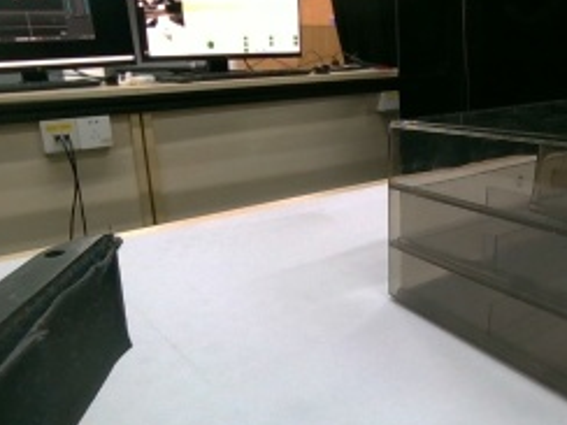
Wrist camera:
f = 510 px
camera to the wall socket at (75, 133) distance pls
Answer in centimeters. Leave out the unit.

117.4

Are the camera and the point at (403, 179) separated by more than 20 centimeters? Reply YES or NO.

YES

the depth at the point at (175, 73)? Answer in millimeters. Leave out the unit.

1443

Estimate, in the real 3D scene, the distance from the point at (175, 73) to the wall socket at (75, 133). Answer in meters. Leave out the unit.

0.382

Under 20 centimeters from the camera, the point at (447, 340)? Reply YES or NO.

NO

